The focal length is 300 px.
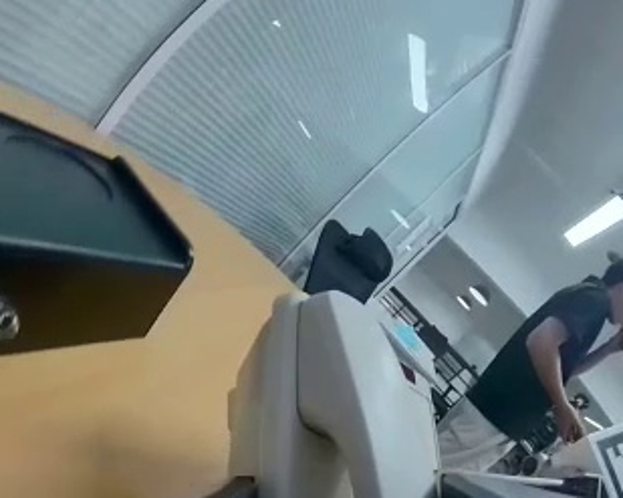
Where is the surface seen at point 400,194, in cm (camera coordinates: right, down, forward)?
(60.7, -39.5, 211.9)

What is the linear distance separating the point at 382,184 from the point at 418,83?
0.64 m

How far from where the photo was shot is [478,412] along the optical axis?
875mm

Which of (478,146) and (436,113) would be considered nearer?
(436,113)

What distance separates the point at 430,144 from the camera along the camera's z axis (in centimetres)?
181.9

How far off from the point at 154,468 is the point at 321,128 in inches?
44.88

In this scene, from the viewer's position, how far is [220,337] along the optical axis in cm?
32.4

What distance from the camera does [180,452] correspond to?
0.17m

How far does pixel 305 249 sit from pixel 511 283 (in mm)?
3720

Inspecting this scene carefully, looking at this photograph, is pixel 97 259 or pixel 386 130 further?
pixel 386 130

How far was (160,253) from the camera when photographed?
211 millimetres

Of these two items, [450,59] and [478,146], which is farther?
[478,146]

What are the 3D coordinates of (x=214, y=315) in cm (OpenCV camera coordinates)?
(-11.7, 7.6, 35.6)

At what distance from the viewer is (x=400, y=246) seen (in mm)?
3243

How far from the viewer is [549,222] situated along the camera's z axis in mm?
3585

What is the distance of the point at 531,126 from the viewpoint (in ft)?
9.45

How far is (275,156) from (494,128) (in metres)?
2.17

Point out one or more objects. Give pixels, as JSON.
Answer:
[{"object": "person", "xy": [563, 357]}]
